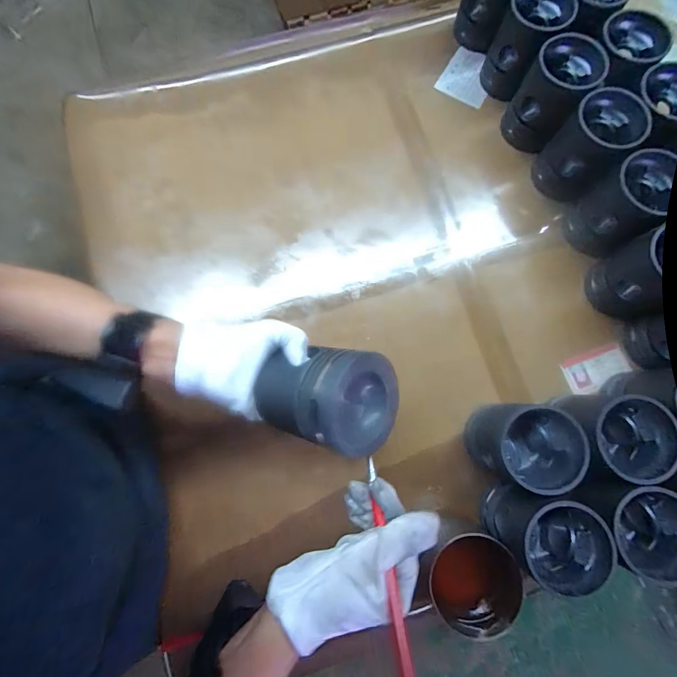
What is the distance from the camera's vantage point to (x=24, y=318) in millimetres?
281

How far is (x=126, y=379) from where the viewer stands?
11.52 inches

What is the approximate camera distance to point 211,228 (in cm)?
52.0

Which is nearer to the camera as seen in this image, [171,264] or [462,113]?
[171,264]

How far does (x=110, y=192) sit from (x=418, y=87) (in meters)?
0.550

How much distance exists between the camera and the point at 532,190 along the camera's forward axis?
0.539m

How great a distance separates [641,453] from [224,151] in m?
0.714

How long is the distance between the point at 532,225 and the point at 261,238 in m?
0.425

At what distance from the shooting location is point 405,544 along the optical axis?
24.2 centimetres

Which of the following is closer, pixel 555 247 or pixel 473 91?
pixel 555 247

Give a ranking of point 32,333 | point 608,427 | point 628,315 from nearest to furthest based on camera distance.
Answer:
point 32,333 < point 608,427 < point 628,315

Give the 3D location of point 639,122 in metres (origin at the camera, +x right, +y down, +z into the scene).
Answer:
(0.398, -0.286, 0.440)

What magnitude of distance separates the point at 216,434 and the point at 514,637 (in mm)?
1542

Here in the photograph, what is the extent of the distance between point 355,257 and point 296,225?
0.106 meters

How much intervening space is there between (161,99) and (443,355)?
63.2cm

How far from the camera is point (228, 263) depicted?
0.511 metres

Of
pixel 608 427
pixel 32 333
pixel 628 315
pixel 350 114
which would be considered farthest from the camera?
pixel 350 114

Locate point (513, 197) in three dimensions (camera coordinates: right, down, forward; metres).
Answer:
(0.283, -0.228, 0.536)

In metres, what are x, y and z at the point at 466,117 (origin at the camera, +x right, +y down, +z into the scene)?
(0.220, -0.381, 0.571)

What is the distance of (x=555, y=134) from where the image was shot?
48.2 centimetres

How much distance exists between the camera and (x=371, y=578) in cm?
23.1

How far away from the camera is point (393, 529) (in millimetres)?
246

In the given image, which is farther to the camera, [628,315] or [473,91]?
[473,91]
